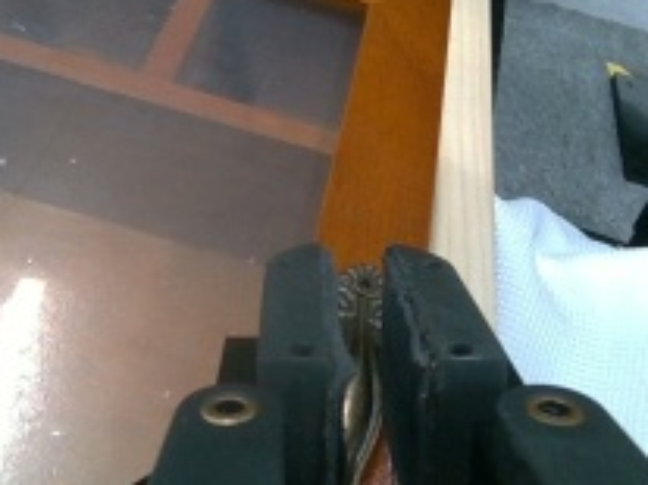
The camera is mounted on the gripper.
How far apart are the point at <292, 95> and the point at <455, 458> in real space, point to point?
Roughly 16 centimetres.
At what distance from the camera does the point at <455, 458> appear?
Roughly 8 centimetres.
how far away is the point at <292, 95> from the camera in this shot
Roughly 22 centimetres.
